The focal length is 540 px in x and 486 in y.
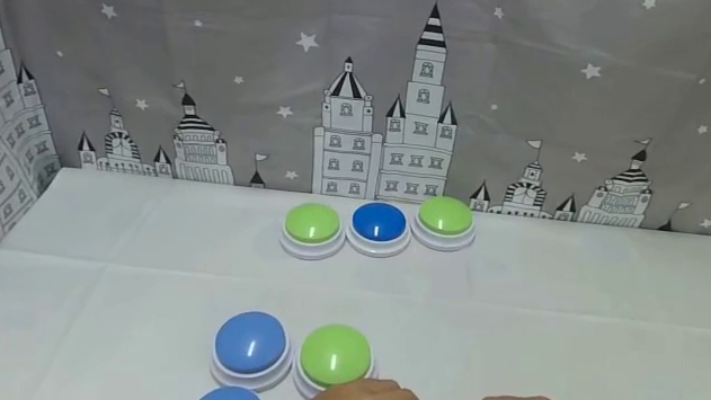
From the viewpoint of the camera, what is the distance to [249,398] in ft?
1.739

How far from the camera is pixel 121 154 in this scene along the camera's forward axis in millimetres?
790

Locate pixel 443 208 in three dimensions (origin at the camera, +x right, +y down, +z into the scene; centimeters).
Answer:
(11.8, 1.0, 74.8)

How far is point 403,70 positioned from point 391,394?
39.4cm

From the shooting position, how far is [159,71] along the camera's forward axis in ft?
2.170

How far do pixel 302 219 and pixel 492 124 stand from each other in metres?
0.279

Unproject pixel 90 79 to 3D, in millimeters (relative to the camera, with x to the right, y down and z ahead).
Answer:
(-356, -180, 707)

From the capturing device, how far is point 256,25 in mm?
620

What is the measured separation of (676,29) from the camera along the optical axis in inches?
21.26

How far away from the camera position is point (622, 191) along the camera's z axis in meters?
0.725

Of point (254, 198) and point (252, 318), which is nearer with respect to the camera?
point (252, 318)

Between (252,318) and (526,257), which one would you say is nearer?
(252,318)

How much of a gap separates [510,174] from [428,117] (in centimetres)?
14.5

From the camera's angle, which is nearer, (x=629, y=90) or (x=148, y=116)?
(x=629, y=90)

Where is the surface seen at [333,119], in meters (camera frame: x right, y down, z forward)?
(-0.029, -0.119, 0.709)

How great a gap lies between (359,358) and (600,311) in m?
0.297

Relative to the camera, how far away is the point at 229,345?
58.6cm

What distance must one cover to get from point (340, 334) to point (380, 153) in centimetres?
28.0

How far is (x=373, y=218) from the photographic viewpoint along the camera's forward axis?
2.394 ft

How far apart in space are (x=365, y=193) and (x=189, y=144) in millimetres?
261

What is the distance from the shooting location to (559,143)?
0.686 m
